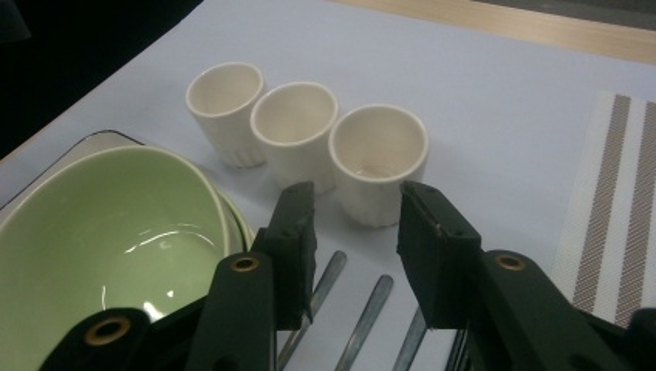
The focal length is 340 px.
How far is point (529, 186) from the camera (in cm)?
25.4
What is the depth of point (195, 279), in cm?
19.1
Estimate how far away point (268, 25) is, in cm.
42.6
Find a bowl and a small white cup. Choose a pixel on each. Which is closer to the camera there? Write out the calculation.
Bowl: at (119, 235), depth ≈ 19.0 cm
Small white cup: at (379, 136), depth ≈ 23.9 cm
Compare the depths: 19.0 < 23.9
Closer: bowl
